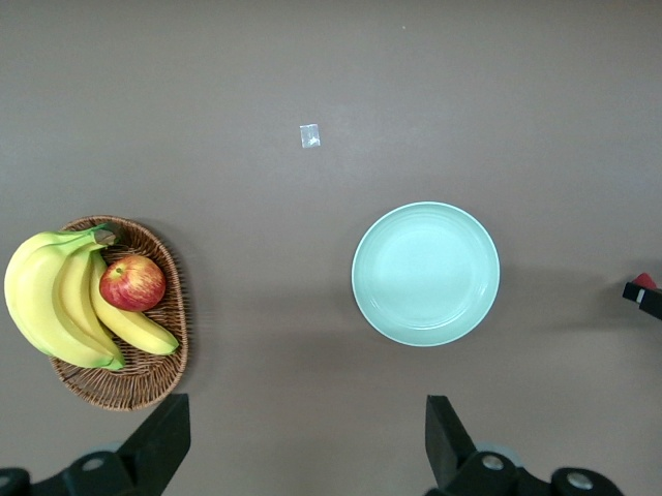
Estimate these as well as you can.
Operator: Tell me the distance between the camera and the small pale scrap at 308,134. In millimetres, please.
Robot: 544 millimetres
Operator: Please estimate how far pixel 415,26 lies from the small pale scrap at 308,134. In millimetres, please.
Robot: 198 millimetres
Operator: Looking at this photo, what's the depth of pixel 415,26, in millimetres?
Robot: 522 millimetres
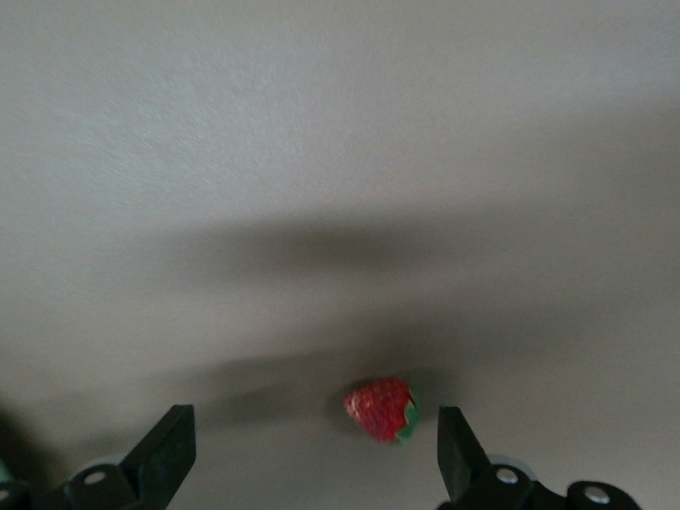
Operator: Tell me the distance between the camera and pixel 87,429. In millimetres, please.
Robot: 200 millimetres
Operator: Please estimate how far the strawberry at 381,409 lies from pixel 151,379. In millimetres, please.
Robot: 114 millimetres
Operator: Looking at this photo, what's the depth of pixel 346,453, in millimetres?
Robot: 223 millimetres
